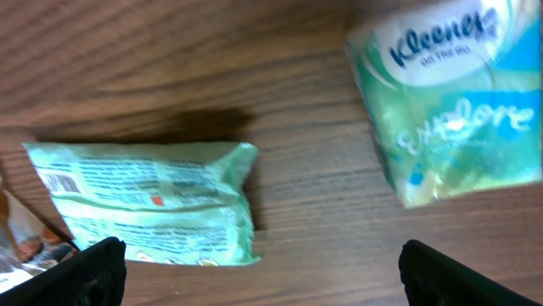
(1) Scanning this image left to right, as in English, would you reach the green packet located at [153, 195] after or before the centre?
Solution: Before.
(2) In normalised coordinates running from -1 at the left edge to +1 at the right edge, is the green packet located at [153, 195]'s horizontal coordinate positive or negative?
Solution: Negative.
